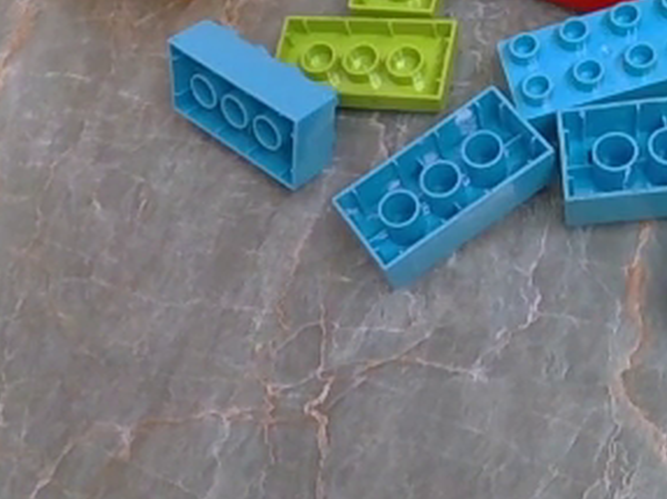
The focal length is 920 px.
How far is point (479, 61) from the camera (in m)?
0.323
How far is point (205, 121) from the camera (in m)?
0.337
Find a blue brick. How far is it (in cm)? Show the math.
Pixel: (479, 165)
Edge pixels: (365, 245), (532, 126)
Apparent span = sqrt((532 - 365)**2 + (245 - 126)**2) = 205 px
Actual span ~ 6.4 cm
Depth = focal length * actual span / apparent span = 920 * 6.4 / 205 = 28.7 cm
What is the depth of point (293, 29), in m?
0.341
